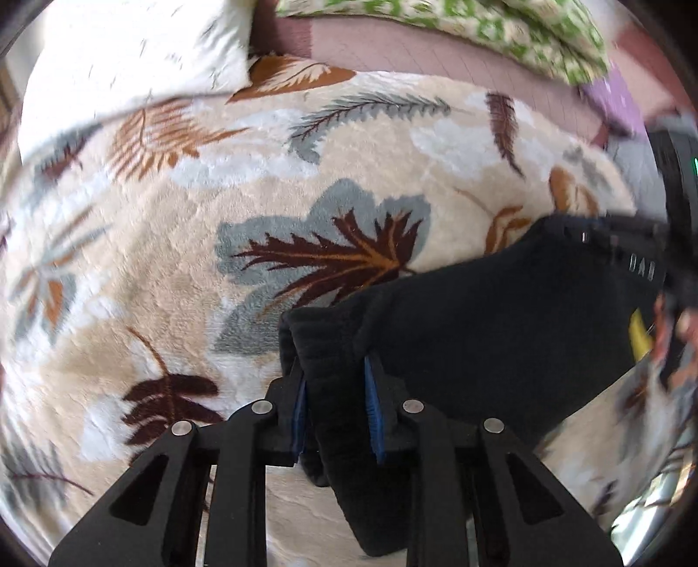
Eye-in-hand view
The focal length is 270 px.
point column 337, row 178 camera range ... 19.1 centimeters
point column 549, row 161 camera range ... 25.4 centimeters
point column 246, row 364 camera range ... 13.4 centimeters
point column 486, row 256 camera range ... 15.8 centimeters
